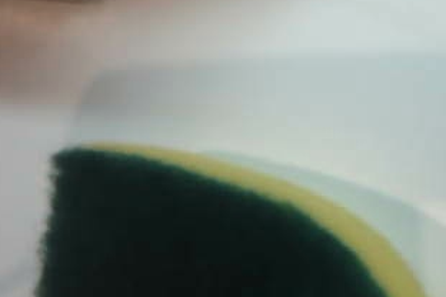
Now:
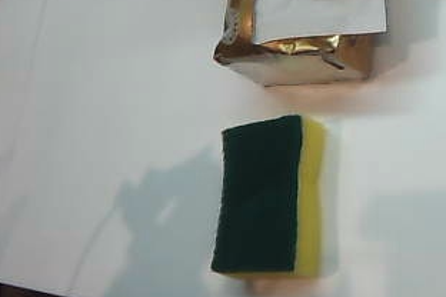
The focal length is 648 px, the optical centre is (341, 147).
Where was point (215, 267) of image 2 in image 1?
out of view
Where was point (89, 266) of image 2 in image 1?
out of view
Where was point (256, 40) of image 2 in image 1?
out of view
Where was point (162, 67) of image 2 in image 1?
out of view
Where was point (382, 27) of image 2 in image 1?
out of view
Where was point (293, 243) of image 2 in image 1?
out of view
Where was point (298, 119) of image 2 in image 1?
out of view
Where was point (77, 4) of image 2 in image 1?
out of view
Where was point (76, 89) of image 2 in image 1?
out of view
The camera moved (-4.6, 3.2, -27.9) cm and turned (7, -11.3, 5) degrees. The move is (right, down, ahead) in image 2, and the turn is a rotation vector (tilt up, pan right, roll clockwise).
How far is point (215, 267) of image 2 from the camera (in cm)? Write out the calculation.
Same point in image 1: out of view, so can't triangulate
Depth ≈ 42.9 cm
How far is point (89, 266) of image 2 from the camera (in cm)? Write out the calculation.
Same point in image 1: out of view, so can't triangulate
Depth ≈ 56.5 cm
